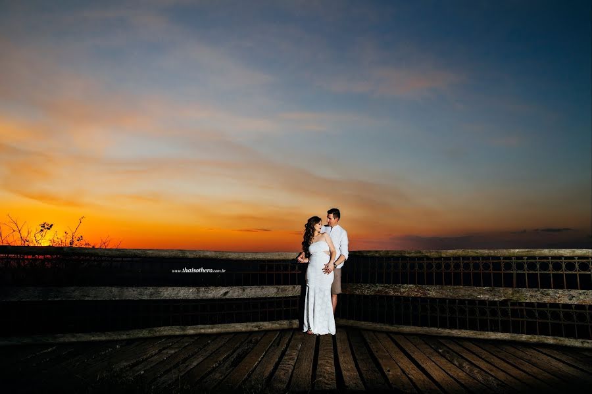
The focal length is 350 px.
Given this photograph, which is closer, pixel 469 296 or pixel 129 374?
pixel 129 374

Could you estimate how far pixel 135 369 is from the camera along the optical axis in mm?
4160

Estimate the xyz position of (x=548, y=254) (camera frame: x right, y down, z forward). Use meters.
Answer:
(3.99, 0.90, 5.46)

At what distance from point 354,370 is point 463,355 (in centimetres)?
178

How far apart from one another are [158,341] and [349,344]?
2.99 m

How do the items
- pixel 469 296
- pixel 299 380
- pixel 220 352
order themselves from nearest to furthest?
pixel 299 380
pixel 220 352
pixel 469 296

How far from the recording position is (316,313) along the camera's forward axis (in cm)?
601

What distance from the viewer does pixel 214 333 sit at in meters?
5.92

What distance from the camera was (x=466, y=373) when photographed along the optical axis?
4.13 metres

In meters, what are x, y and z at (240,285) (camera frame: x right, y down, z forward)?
(-1.02, 1.61, 6.31)

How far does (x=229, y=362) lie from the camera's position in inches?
176

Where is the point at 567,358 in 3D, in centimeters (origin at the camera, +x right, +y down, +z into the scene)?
(374, 223, 476)

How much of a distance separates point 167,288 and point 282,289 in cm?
204

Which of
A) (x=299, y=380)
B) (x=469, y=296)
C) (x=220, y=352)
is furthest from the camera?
(x=469, y=296)

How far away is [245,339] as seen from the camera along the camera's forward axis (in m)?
5.59

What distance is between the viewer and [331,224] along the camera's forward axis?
649 centimetres

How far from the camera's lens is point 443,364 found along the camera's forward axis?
4.45m

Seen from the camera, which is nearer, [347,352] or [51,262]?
[347,352]

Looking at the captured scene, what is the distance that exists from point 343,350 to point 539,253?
3497mm

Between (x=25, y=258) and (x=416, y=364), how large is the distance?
6.11m

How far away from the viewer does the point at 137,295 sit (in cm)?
563

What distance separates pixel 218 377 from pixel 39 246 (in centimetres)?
383
